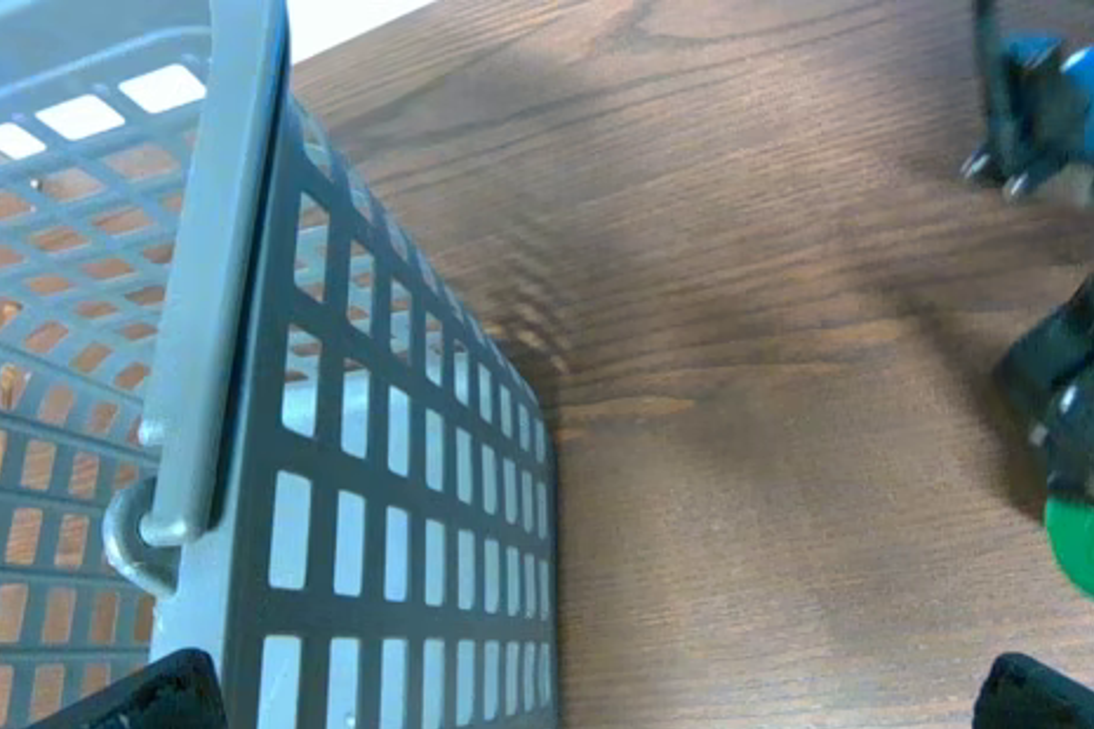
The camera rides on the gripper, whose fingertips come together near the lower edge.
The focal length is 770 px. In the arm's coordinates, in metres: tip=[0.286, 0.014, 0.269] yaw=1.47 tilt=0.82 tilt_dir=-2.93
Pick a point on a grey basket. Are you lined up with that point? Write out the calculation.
Grey basket: pixel (363, 504)
Where the gripper would land, going straight down: (790, 681)
Error right in the image ~ -0.089 m
Error up in the image ~ 0.044 m
Image right, in the arm's axes = (cos(yaw), sin(yaw)) = (cos(1.47), sin(1.47)) = (0.101, 0.995)
Image up, in the arm's axes = (-sin(yaw), cos(yaw)) = (-0.995, 0.101)
Move = error right * image right + error up * image up = -0.089 * (0.101, 0.995) + 0.044 * (-0.995, 0.101) = (-0.053, -0.084) m
Target = tip + move = (0.286, 0.014) + (-0.053, -0.084) = (0.233, -0.070) m
Distance to move = sqrt((-0.053)**2 + (-0.084)**2) = 0.099 m
Lined up (within 0.02 m)? 0.099 >= 0.02, so no
